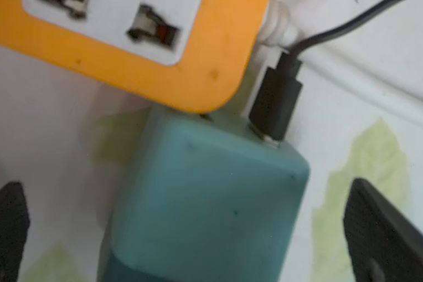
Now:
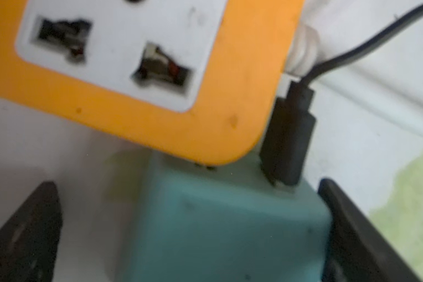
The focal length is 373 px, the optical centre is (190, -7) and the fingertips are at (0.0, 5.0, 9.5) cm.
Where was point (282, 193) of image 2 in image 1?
[269, 145]
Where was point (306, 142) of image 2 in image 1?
[292, 105]
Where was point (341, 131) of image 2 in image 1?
[308, 100]
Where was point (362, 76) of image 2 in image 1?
[330, 51]
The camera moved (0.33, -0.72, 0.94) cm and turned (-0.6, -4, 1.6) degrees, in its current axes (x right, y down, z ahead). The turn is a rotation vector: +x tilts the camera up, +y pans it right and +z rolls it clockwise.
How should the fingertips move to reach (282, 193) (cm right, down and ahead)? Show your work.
Match in image 1: (269, 145)
Lens distortion: small
With the camera's turn undone = (269, 145) rotated by (0.6, 4, -1.6) degrees = (301, 140)
Shift in y = 140 - 193 = -53 px
Pixels from centre = 140 - (-7) = 147 px
Depth = (focal length * move down - pixels from centre * move ahead) / shift = (373 * (-0.72) - 147 * 0.94) / (-53) = (-268.56 - 138.18) / (-53) = -406.74 / (-53) = 7.7 cm
Right of the camera ≈ 1.9 cm
Down from the camera ≈ 3.9 cm
From the fingertips = (right, down, depth) - fingertips = (1.9, 3.9, 7.7) - (0.0, 5.0, 9.5) = (1.9, -1.1, -1.8) cm
Would closing now pinch that exact spot? no
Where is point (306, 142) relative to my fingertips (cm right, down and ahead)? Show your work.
Match in image 1: (292, 105)
Lens distortion: small
With the camera's turn undone = (292, 105) rotated by (0.6, 4, -1.6) degrees = (323, 100)
Shift in y = 100 - 142 = -42 px
Pixels from centre = 100 - (-7) = 107 px
Depth = (focal length * move down - pixels from centre * move ahead) / shift = (373 * (-0.72) - 107 * 0.94) / (-42) = (-268.56 - 100.58) / (-42) = -369.14 / (-42) = 8.8 cm
Right of the camera ≈ 2.7 cm
Down from the camera ≈ 3.3 cm
From the fingertips = (right, down, depth) - fingertips = (2.7, 3.3, 8.8) - (0.0, 5.0, 9.5) = (2.7, -1.7, -0.7) cm
Would closing now pinch that exact spot? no
